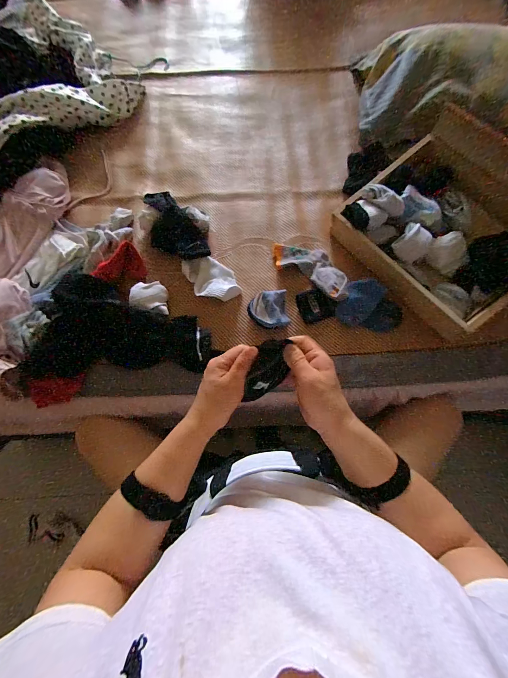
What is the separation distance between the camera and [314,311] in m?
0.61

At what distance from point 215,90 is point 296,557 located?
117.1 centimetres

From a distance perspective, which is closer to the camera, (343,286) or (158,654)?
(158,654)

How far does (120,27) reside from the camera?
39.29 inches

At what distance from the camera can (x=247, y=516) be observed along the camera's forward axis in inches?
10.59

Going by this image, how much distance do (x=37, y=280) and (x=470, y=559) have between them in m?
0.86

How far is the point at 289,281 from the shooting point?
63.4 cm

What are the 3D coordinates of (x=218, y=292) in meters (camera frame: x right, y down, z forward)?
(-0.076, -0.100, 0.603)

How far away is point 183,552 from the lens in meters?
0.24

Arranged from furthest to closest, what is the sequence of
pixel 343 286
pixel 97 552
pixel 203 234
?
pixel 203 234, pixel 343 286, pixel 97 552

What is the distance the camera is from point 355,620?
0.19 m

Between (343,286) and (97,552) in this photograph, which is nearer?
(97,552)

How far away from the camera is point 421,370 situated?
572 mm

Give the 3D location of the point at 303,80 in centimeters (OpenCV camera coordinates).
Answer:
(15.8, -82.8, 90.3)

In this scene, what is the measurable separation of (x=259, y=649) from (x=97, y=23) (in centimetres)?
164.7

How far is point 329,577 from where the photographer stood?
0.21 m

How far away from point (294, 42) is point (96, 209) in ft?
2.78

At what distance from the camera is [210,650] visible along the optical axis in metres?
0.17

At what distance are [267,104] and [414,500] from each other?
102.9 cm

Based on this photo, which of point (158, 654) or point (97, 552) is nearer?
point (158, 654)

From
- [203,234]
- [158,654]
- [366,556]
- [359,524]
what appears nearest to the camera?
[158,654]

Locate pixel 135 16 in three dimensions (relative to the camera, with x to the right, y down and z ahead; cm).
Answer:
(-42.7, -116.0, 101.5)

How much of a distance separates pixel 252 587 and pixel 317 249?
2.025ft
